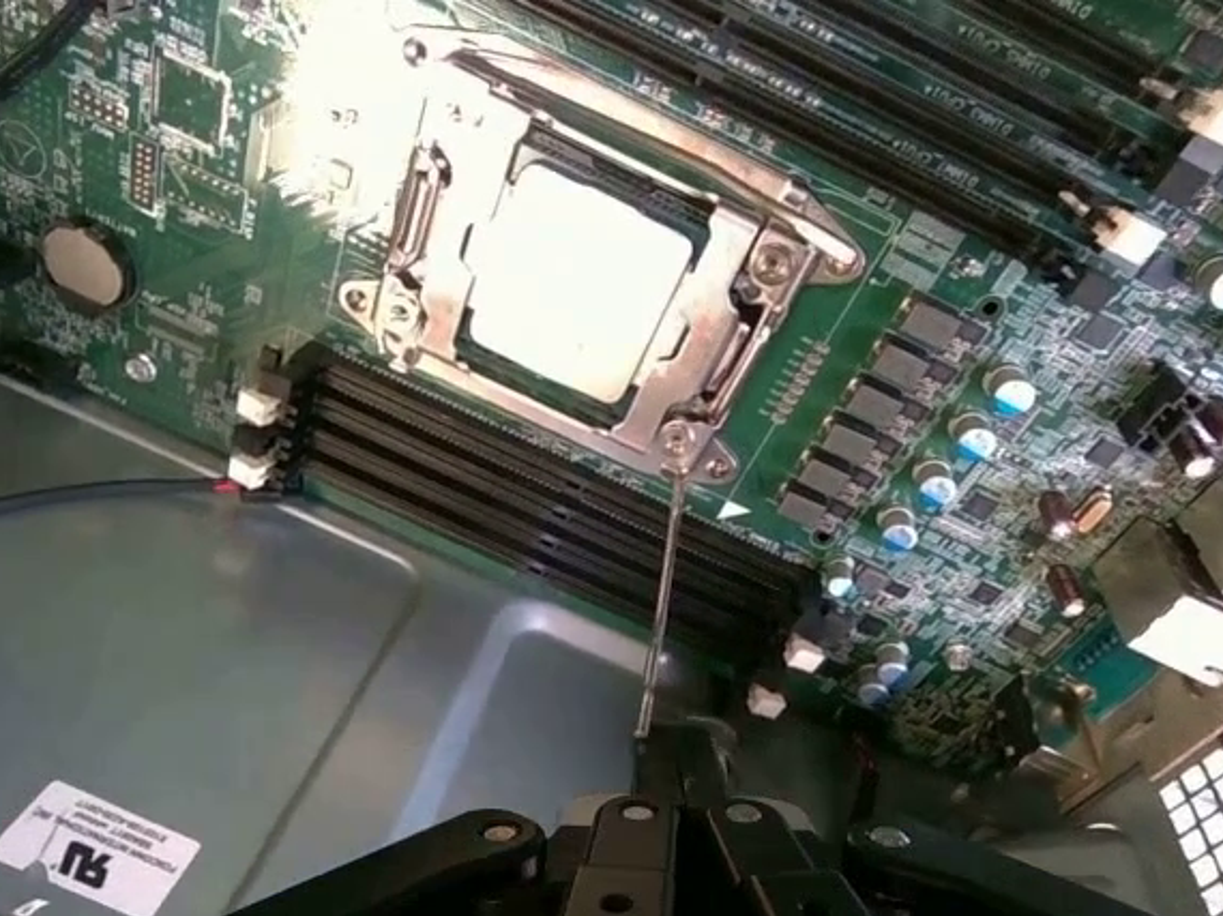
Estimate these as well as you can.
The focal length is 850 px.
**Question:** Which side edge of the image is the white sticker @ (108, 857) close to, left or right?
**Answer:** left

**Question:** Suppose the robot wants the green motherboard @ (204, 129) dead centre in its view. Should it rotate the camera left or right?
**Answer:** left

